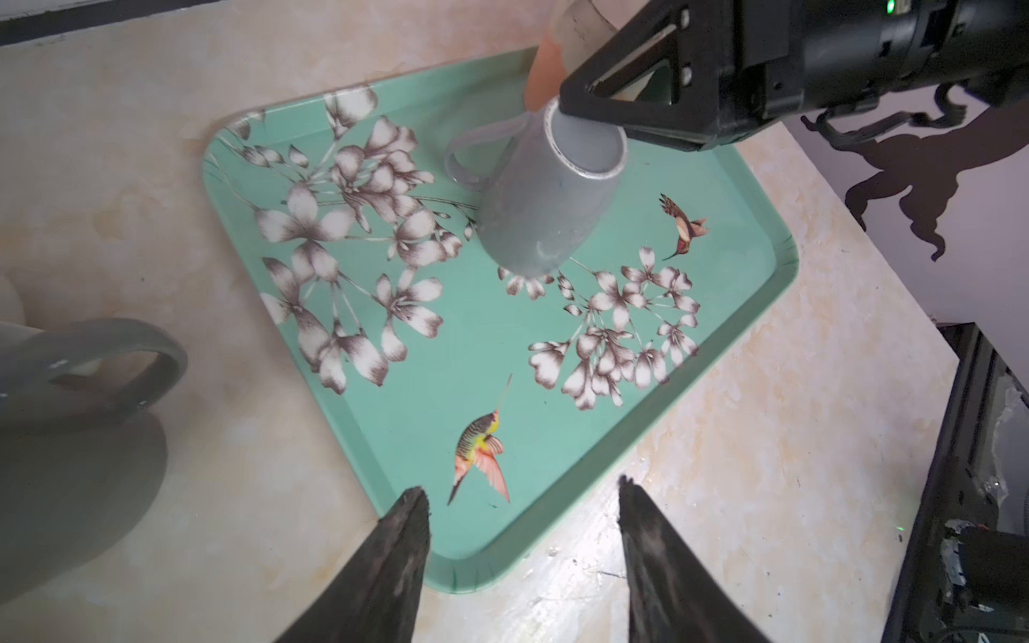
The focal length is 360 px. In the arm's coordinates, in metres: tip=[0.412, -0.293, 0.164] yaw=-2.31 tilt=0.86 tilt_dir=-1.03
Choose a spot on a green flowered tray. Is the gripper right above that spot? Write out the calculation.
Green flowered tray: pixel (409, 327)
Going straight down, the gripper lands at: (446, 473)
Error right in the image ≈ -0.031 m
Error up in the image ≈ 0.086 m
Image right, in the arm's axes = (cos(yaw), sin(yaw)) = (cos(-2.31), sin(-2.31)) = (-0.674, -0.739)
Image up, in the arm's axes = (-sin(yaw), cos(yaw)) = (0.739, -0.674)
Move = error right × image right + error up × image up = -0.031 × (-0.674, -0.739) + 0.086 × (0.739, -0.674) = (0.084, -0.035) m
New position = tip + move = (0.412, -0.293) + (0.084, -0.035) = (0.496, -0.328) m
Length of the move = √(0.084² + (-0.035)²) = 0.091 m
Lined up (within 0.02 m)? 0.091 ≥ 0.02, so no
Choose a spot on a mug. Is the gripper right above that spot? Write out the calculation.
Mug: pixel (548, 188)
Going straight down, the gripper lands at: (446, 473)
Error right in the image ≈ 0.036 m
Error up in the image ≈ 0.144 m
Image right, in the arm's axes = (cos(yaw), sin(yaw)) = (cos(-2.31), sin(-2.31)) = (-0.674, -0.739)
Image up, in the arm's axes = (-sin(yaw), cos(yaw)) = (0.739, -0.674)
Move = error right × image right + error up × image up = 0.036 × (-0.674, -0.739) + 0.144 × (0.739, -0.674) = (0.082, -0.124) m
New position = tip + move = (0.412, -0.293) + (0.082, -0.124) = (0.494, -0.417) m
Length of the move = √(0.082² + (-0.124)²) = 0.149 m
Lined up (within 0.02 m)? 0.149 ≥ 0.02, so no
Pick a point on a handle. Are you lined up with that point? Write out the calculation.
Handle: pixel (112, 331)
Going straight down, the gripper lands at: (446, 473)
Error right in the image ≈ -0.129 m
Error up in the image ≈ 0.050 m
Image right, in the arm's axes = (cos(yaw), sin(yaw)) = (cos(-2.31), sin(-2.31)) = (-0.674, -0.739)
Image up, in the arm's axes = (-sin(yaw), cos(yaw)) = (0.739, -0.674)
Move = error right × image right + error up × image up = -0.129 × (-0.674, -0.739) + 0.050 × (0.739, -0.674) = (0.124, 0.062) m
New position = tip + move = (0.412, -0.293) + (0.124, 0.062) = (0.536, -0.231) m
Length of the move = √(0.124² + 0.062²) = 0.139 m
Lined up (within 0.02 m)? 0.139 ≥ 0.02, so no
